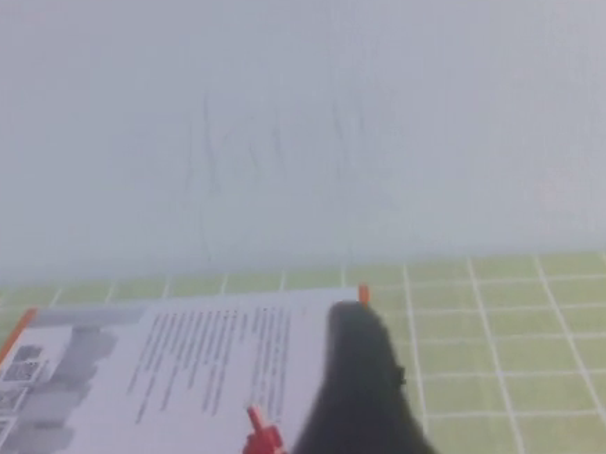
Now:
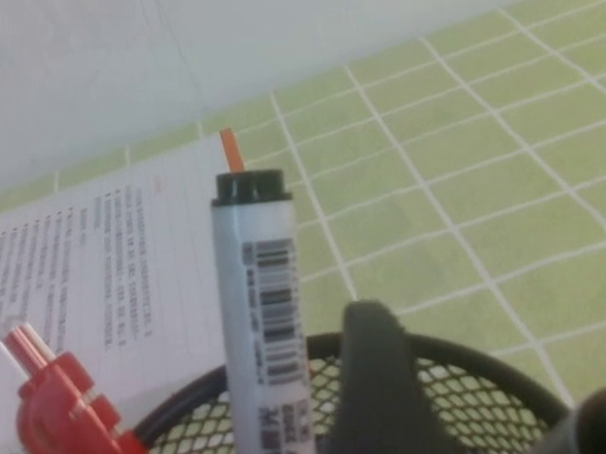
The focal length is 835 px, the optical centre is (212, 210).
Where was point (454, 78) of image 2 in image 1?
[548, 298]
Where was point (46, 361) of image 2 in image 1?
[263, 423]
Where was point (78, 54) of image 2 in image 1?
[268, 197]
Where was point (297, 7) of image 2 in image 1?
[442, 207]
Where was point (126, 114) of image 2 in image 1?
[290, 248]
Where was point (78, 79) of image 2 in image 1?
[262, 214]
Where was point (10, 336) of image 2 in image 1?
[249, 405]
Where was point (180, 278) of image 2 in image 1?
[307, 388]
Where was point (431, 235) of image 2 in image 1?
[494, 413]
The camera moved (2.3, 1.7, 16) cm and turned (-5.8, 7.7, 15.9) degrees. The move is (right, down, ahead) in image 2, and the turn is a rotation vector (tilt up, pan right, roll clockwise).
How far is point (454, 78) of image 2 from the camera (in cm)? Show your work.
Same point in image 1: (548, 298)
Lens distortion: small
Without the rotation = (548, 298) rotated by (5.8, -7.7, -15.9) degrees = (424, 136)
Disparity in y = 136 − 78 = 58 px
Pixels from centre = 136 − 210 = -74 px
Depth = (focal length × move down − pixels from centre × move ahead) / disparity = (835 × 1.7 − (-74) × 16) / 58 = (1419.5 − (-1184)) / 58 = 2603.5 / 58 = 44.9 cm
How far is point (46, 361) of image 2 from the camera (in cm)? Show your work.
Same point in image 1: (263, 423)
Lens distortion: small
Without the rotation = (263, 423) rotated by (5.8, -7.7, -15.9) degrees = (196, 329)
Disparity in x = 196 − 46 = 150 px
Pixels from centre = 196 − 212 = -16 px
Depth = (focal length × move right − pixels from centre × move ahead) / disparity = (835 × 2.3 − (-16) × 16) / 150 = (1920.5 − (-256)) / 150 = 2176.5 / 150 = 14.5 cm
